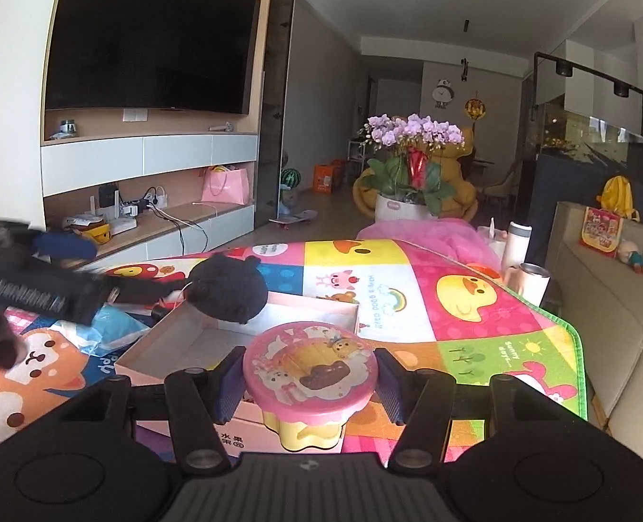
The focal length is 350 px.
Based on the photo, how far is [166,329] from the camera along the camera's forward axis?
1.114 ft

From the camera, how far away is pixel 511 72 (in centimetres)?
432.7

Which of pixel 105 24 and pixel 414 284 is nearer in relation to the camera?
pixel 414 284

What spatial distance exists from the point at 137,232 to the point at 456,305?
5.244 feet

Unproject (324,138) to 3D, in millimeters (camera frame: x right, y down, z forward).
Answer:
(49, -1655, 4613)

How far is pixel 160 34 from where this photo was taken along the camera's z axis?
1446 millimetres

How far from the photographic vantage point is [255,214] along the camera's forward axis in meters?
2.68

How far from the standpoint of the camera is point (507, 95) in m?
4.57

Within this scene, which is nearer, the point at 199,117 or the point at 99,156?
the point at 99,156

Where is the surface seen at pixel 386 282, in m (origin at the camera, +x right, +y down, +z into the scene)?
(0.113, 0.037, 0.606)

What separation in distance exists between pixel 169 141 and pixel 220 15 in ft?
3.20

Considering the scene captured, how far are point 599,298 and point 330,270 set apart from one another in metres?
1.23

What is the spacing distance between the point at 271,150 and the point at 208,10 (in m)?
1.26

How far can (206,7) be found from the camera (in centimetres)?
166.6

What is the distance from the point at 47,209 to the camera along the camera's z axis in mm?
1247

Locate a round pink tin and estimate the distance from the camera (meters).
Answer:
(307, 373), 0.116 meters

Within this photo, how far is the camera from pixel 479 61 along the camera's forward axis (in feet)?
14.71

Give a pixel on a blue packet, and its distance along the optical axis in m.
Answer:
(112, 323), 0.353 m

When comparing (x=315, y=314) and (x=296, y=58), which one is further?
(x=296, y=58)

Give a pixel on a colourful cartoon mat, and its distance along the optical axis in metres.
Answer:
(450,291), 0.584 metres
